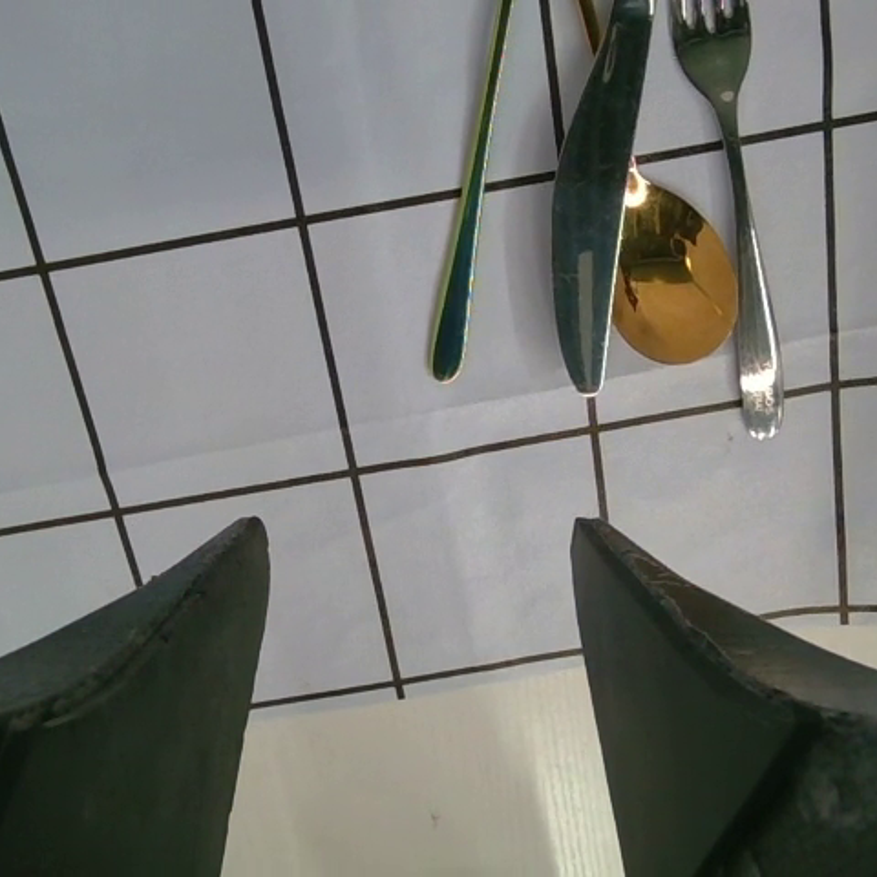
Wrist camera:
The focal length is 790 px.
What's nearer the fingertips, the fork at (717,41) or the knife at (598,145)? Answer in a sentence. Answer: Of the fork at (717,41) and the knife at (598,145), the one with less distance to the fingertips is the knife.
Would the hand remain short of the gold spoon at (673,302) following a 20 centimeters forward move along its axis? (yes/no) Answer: no
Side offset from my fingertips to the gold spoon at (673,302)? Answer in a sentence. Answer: The off-center distance of the gold spoon at (673,302) from the gripper centerline is 7.5 centimeters right.
